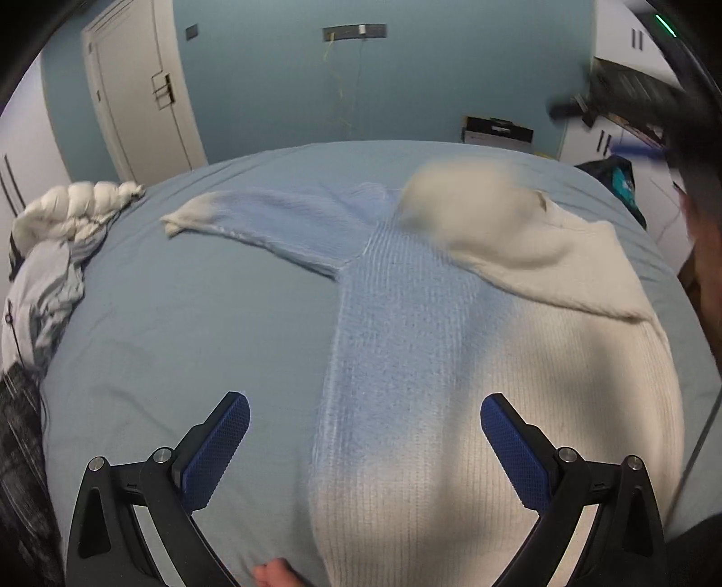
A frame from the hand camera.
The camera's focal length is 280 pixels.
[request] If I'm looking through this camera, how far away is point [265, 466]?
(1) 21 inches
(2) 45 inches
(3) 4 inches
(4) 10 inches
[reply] 4
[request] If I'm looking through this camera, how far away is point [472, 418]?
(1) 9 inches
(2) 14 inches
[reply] 1
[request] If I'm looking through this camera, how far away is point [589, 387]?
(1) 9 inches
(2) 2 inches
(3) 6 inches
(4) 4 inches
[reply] 1
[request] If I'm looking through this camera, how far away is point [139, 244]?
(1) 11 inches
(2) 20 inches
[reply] 2
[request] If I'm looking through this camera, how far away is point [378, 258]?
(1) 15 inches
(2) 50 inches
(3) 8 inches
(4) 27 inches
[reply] 1
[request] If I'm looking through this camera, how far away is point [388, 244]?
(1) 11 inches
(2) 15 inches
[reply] 2
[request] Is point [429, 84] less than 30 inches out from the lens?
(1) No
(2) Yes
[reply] 1
